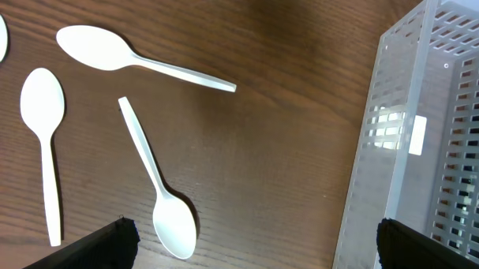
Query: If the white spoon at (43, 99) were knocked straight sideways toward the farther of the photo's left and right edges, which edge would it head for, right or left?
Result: right
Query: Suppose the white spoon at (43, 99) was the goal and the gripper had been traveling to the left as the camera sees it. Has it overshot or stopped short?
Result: stopped short
